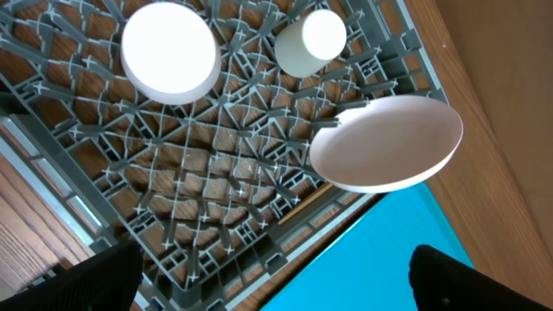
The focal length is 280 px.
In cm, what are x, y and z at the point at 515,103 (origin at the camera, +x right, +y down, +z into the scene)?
(43.6, -9.7, 50.8)

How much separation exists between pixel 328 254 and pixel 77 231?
37.5 cm

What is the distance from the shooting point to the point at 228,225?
17.01 inches

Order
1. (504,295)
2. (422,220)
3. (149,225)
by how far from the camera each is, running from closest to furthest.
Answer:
(504,295) < (149,225) < (422,220)

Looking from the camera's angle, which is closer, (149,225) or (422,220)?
(149,225)

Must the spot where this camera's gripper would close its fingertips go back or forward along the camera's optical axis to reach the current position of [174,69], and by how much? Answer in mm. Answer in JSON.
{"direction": "forward", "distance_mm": 195}

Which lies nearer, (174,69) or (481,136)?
(174,69)

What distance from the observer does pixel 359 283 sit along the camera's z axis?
0.520 meters

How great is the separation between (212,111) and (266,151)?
0.101m

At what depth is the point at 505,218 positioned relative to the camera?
2.048 ft

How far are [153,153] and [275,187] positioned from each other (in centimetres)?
18.4

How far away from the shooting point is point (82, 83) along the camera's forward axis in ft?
1.185

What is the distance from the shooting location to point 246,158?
42.2 cm

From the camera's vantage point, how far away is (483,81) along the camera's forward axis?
53.4 centimetres

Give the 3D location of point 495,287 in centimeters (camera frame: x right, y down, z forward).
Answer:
(5.1, 3.1, 6.5)

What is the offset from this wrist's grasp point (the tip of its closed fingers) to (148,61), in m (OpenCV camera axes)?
(-0.129, -0.129, 0.185)

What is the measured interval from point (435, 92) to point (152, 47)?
385mm

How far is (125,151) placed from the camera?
0.379 meters

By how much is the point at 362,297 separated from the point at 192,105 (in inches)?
18.00

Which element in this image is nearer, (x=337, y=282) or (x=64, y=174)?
(x=64, y=174)

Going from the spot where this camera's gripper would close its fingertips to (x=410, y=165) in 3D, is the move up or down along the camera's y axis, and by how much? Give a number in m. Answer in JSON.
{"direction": "up", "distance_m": 0.024}

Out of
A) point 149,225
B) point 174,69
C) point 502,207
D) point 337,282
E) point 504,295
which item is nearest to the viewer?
point 504,295

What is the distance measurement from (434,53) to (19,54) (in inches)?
24.94

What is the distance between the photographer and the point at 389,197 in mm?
523

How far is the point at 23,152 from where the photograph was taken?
11.34 inches

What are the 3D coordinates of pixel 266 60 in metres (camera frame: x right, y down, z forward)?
(-0.016, -0.142, 0.416)

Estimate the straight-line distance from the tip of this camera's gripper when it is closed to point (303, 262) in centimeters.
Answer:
41.7
